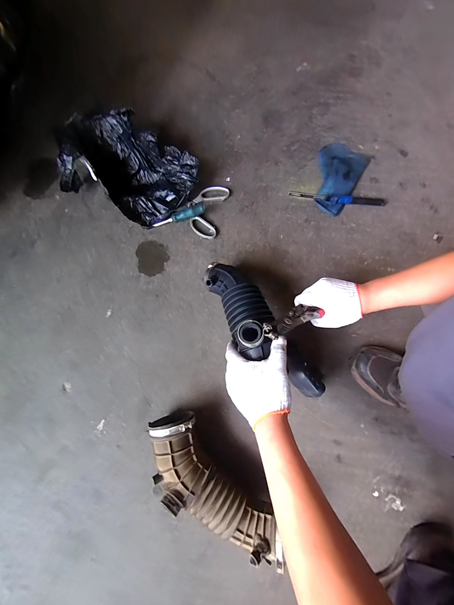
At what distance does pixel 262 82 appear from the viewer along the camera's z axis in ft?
2.691

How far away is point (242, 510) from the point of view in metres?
0.414

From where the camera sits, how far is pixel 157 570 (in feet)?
1.444

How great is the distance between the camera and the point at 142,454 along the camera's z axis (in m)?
0.497

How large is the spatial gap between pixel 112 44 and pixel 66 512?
1.547m

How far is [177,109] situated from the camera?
76.7 cm

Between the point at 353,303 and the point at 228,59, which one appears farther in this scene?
the point at 228,59

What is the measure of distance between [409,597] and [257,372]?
41.8 cm

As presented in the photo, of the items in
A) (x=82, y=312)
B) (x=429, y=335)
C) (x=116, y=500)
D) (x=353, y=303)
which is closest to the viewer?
(x=429, y=335)

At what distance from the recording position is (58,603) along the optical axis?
43.0 centimetres

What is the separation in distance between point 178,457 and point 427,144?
116.9 centimetres

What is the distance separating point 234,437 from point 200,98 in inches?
42.56

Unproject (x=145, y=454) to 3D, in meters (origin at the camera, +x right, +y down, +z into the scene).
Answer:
(-0.183, 0.342, 0.497)

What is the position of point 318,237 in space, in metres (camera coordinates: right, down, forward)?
(0.261, -0.185, 0.630)

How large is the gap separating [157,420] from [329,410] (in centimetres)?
39.6

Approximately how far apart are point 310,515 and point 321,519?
0.014m

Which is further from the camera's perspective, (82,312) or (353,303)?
(82,312)

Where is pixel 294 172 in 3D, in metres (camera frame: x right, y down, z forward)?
(0.212, -0.411, 0.697)

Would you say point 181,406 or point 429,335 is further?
point 181,406

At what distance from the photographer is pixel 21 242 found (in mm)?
635

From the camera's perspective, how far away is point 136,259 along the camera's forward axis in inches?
24.30

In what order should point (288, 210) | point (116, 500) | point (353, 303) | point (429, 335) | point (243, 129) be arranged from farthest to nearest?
1. point (243, 129)
2. point (288, 210)
3. point (116, 500)
4. point (353, 303)
5. point (429, 335)

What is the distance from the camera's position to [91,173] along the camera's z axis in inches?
23.49
